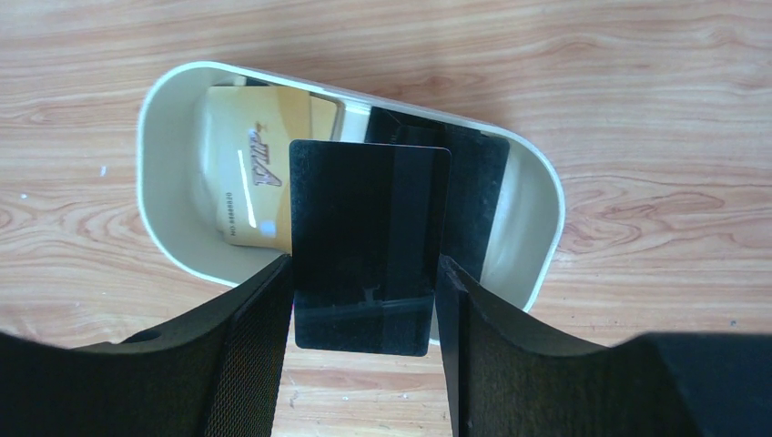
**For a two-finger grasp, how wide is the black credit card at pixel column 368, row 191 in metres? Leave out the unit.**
0.053

